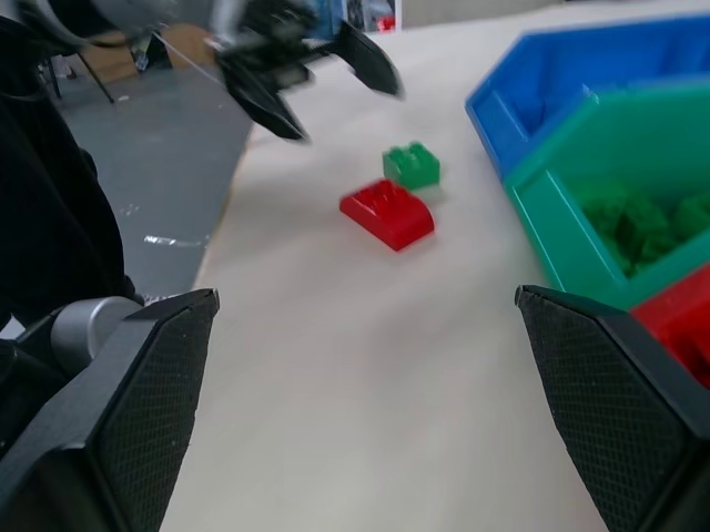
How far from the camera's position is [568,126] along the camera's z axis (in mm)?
230

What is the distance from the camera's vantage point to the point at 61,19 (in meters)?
0.31

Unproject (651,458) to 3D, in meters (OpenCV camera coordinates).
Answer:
(0.042, 0.027, 0.060)

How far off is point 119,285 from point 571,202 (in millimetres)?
932

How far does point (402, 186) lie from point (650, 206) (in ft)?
0.49

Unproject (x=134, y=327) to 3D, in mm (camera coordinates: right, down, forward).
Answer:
(-36, 11, 73)

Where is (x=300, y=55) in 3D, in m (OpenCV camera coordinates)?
(-0.036, -0.153, 0.319)

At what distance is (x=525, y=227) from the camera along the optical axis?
23.2cm

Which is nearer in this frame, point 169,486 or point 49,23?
point 169,486

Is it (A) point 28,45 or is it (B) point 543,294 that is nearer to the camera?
(B) point 543,294

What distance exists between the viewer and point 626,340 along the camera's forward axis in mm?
69

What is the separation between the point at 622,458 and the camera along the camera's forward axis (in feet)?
0.21

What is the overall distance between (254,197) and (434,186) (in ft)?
0.45

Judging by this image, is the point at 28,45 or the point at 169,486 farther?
the point at 28,45

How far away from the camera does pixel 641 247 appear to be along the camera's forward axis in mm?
225

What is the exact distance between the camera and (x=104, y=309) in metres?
0.39

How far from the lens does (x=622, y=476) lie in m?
0.07

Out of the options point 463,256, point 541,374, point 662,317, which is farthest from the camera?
point 463,256

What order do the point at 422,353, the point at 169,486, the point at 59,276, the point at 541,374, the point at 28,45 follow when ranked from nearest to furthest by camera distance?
the point at 169,486 < the point at 541,374 < the point at 422,353 < the point at 28,45 < the point at 59,276

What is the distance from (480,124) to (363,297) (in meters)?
0.17

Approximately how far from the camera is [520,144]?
265mm

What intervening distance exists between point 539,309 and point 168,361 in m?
0.07
